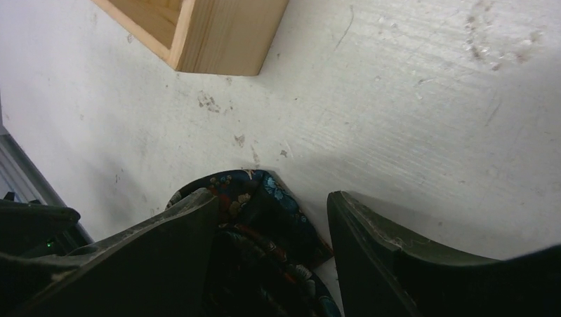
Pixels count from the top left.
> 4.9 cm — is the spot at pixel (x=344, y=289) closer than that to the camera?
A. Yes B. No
B
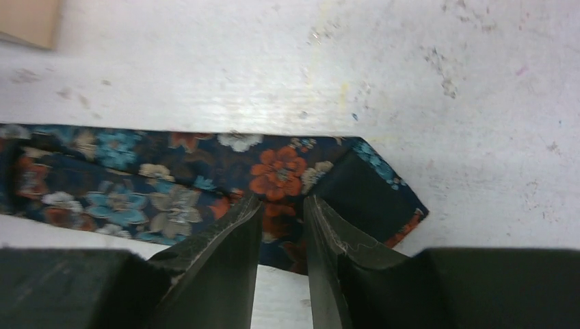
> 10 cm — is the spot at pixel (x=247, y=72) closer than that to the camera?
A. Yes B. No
B
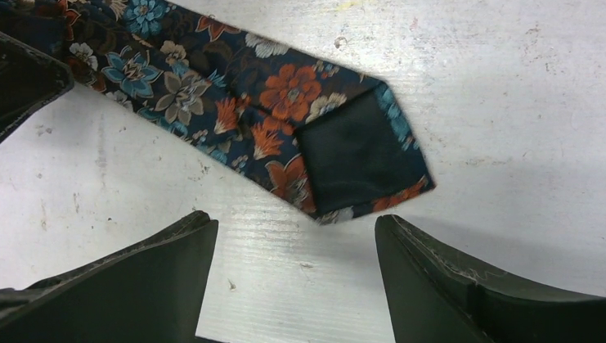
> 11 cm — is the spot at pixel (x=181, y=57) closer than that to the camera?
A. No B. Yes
A
